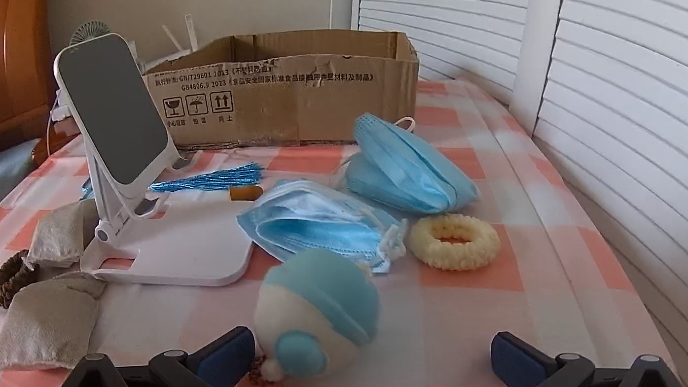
If the cream scrunchie should be pushed away from the blue-and-cream plush ball, do the fingers go on its left or right side in the camera image?
1. left
2. right
1.
Would a student be correct in claiming the camera is closer to the blue-and-cream plush ball than to the cream scrunchie?
1. yes
2. no
1.
Which of the blue face mask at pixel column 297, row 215 or the blue-and-cream plush ball has the larger y coordinate if y increases downward in the image?
1. the blue-and-cream plush ball
2. the blue face mask
1.
Moving your eyes upward from the bottom of the picture, which do you hit first: the blue face mask or the blue-and-cream plush ball?
1. the blue-and-cream plush ball
2. the blue face mask
1.
Would choosing the blue face mask be an error if the request was for whichever of the blue face mask and the cream scrunchie is further left in the image?
1. yes
2. no
2.
